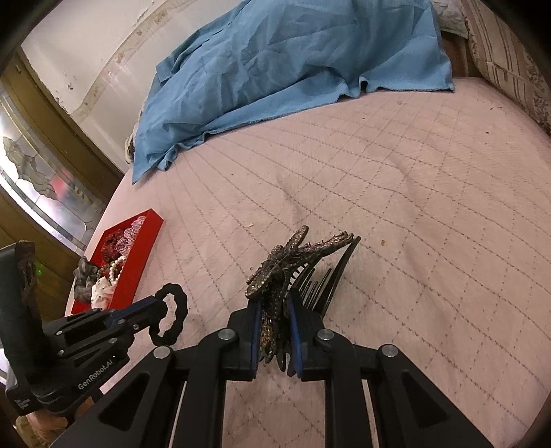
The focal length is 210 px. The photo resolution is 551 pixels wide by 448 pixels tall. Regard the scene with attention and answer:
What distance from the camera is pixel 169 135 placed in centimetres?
53.2

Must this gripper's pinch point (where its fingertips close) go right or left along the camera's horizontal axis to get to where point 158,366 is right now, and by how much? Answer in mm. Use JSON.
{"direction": "left", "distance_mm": 40}

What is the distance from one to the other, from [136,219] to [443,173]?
0.50 metres

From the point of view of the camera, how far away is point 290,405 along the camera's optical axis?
0.401 feet

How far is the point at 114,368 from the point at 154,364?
7.8 centimetres

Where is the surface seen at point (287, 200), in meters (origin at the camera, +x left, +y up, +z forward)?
(-0.018, 0.045, 0.249)

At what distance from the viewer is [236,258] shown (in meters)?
0.23

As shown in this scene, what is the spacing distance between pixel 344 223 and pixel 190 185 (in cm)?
31.4

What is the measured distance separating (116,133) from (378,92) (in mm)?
1351

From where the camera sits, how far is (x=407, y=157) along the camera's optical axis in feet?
0.67

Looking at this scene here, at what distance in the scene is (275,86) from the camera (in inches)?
15.75

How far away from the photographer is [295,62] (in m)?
0.34

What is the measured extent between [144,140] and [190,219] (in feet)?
1.65

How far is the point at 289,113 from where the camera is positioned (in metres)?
0.39

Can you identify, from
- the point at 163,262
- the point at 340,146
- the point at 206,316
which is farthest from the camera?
the point at 163,262

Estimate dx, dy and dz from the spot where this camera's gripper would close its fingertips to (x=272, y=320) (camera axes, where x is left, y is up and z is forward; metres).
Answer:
(0.001, -0.008, -0.020)

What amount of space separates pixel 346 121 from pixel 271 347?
0.34m

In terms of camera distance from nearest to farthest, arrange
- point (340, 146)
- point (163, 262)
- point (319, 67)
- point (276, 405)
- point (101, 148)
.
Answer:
point (276, 405) < point (340, 146) < point (163, 262) < point (319, 67) < point (101, 148)

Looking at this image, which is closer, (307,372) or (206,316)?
(307,372)

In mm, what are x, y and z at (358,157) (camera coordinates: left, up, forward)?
(-110, 103, 238)

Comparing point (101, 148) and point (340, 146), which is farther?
point (101, 148)

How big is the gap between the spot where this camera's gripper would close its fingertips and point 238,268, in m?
0.10

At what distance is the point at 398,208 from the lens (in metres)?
0.18

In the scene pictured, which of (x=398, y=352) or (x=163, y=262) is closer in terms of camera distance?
(x=398, y=352)

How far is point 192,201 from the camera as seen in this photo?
1.141 feet

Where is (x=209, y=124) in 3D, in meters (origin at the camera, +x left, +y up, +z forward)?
(0.175, 0.321, 0.513)

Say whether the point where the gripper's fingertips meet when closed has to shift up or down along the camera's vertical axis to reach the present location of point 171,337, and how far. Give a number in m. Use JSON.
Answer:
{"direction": "down", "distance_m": 0.042}
